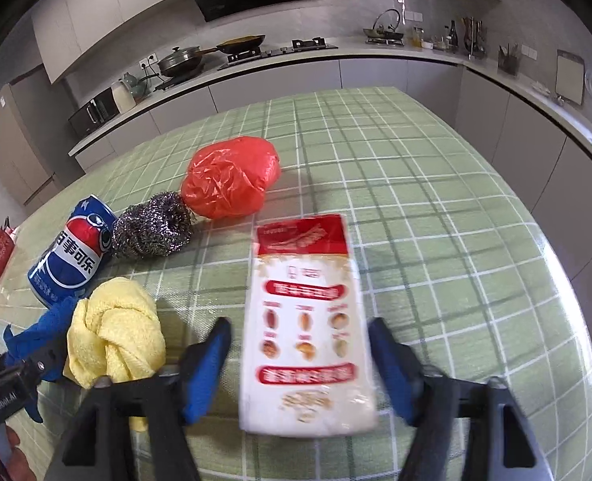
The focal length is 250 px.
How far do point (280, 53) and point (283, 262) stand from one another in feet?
5.10

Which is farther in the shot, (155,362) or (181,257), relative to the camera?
(181,257)

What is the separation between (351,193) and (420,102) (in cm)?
162.9

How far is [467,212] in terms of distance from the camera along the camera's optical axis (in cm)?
15.4

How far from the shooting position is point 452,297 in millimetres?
118

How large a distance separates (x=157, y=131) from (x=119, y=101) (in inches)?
15.72

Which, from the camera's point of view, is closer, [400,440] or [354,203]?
[400,440]

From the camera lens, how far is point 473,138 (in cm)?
122.9

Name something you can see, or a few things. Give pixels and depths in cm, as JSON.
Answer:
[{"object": "tablecloth", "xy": [436, 206], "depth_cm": 16.2}, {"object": "crumpled plastic bag", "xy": [230, 178], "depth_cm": 15.4}, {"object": "steel scourer", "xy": [152, 230], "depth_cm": 14.6}, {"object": "snack packet", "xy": [308, 334], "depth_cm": 9.0}]

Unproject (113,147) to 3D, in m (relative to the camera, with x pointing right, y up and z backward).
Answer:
(-1.321, 0.705, -1.330)

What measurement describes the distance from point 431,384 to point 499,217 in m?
0.16

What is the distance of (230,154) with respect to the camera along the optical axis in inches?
6.37

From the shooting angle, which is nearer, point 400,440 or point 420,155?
point 400,440

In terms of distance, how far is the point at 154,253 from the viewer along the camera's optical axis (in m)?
0.16

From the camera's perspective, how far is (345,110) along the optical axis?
29.1 cm

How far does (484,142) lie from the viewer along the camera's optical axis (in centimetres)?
112.6

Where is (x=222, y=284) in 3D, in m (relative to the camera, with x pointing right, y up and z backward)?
(-0.047, -0.028, -0.149)

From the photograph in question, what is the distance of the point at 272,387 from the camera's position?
76 millimetres
